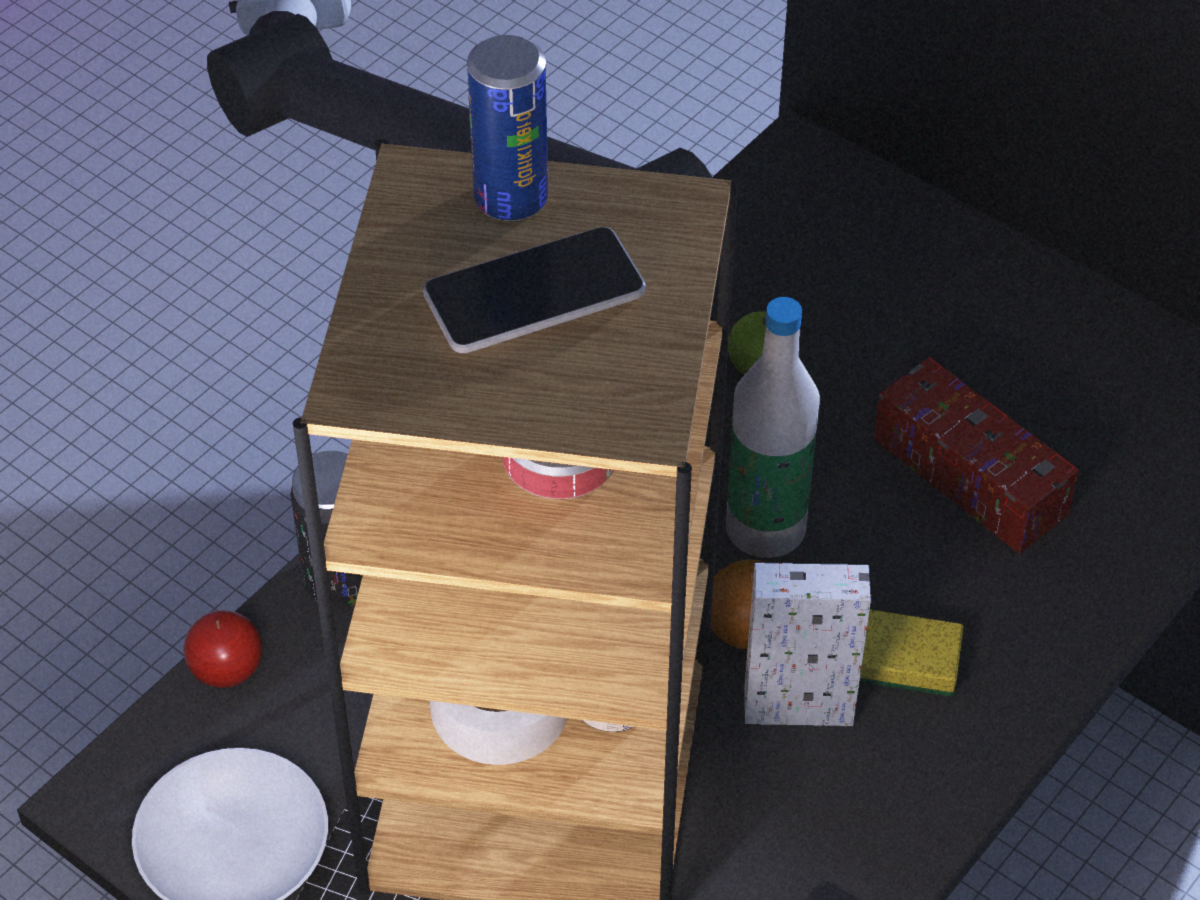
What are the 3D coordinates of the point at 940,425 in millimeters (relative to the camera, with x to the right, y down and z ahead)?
(320, -23, 2402)

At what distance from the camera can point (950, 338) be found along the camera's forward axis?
256.5 cm

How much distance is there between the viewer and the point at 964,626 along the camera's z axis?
92.12 inches

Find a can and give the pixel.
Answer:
(508, 127)

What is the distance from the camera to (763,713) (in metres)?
2.257

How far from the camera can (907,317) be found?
258.3 cm

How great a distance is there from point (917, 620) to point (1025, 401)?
0.314 m

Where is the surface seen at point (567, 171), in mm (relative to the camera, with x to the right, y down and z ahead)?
(-23, -201, 1841)

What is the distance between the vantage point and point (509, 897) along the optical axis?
2.148 m

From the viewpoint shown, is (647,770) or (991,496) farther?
(991,496)

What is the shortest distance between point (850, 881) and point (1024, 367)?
61.8 cm

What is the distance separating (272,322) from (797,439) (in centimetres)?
132.0

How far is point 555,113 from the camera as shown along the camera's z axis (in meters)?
3.679

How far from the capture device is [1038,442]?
238.9 centimetres

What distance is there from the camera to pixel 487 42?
172.9 cm

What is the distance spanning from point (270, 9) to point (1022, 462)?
0.818m

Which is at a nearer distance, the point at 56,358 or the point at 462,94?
the point at 56,358

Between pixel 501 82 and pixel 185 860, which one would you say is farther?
pixel 185 860

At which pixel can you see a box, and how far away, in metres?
[975, 454], 2.379 metres
